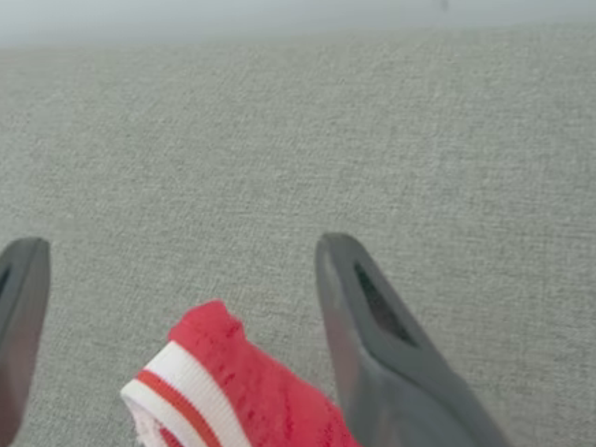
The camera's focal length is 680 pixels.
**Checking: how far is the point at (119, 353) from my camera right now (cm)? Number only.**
25.0

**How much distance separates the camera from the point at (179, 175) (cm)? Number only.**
31.0

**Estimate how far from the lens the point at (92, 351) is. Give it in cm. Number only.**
25.3

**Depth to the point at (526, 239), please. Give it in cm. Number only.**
24.6

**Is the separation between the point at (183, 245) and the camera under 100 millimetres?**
Nope

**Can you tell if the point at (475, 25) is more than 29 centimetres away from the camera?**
Yep

